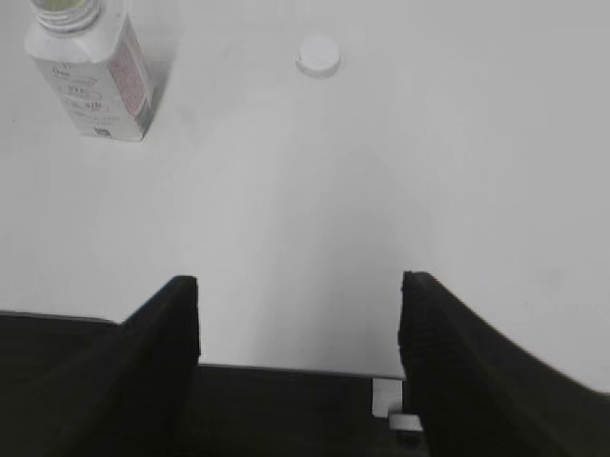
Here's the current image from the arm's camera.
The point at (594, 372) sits 31.5 cm from the camera.
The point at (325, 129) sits 39.0 cm from the camera.
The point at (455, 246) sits 35.0 cm from the camera.
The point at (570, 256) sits 34.9 cm from the camera.
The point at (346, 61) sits 42.0 cm from the camera.
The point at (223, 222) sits 35.3 cm from the camera.
